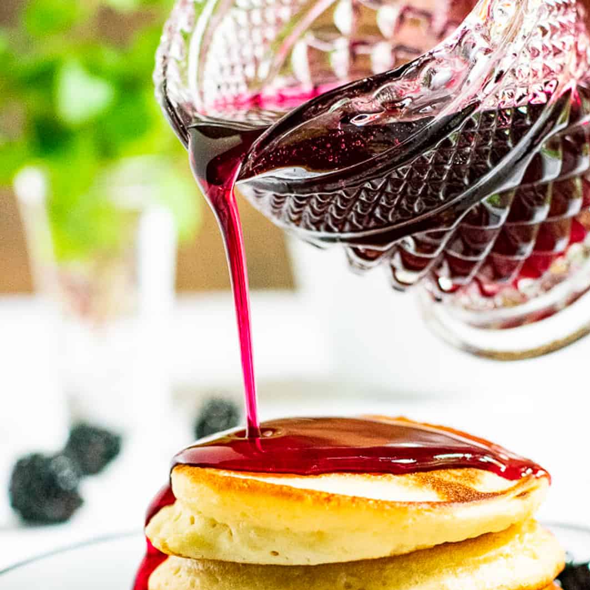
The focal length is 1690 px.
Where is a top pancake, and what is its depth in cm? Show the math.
Position in the image: (336, 515)
Opposite edges: (149, 525), (542, 498)
Apparent span = sqrt((542 - 149)**2 + (525 - 498)**2) = 394 px
True span ~ 9.0 cm
Distance = focal length * true span / apparent span = 1690 * 9.0 / 394 = 38.6 cm
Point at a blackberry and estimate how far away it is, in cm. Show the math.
Position in the image: (44, 488)
Opposite edges: (9, 487), (77, 489)
Apparent span = sqrt((77 - 9)**2 + (489 - 487)**2) = 68 px
True span ~ 2.3 cm
Distance = focal length * true span / apparent span = 1690 * 2.3 / 68 = 57.2 cm
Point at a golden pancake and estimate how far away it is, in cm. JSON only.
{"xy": [372, 579], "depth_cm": 39.2}
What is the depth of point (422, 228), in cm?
46.0
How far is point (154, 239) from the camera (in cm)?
72.2
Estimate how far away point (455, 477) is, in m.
0.399
